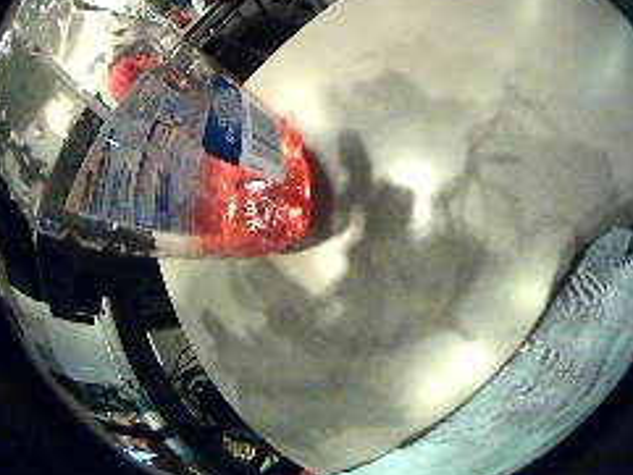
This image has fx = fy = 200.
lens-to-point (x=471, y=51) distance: 8 centimetres
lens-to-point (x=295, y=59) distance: 15 centimetres
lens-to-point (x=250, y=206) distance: 9 centimetres
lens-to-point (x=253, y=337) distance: 15 centimetres
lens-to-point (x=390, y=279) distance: 11 centimetres
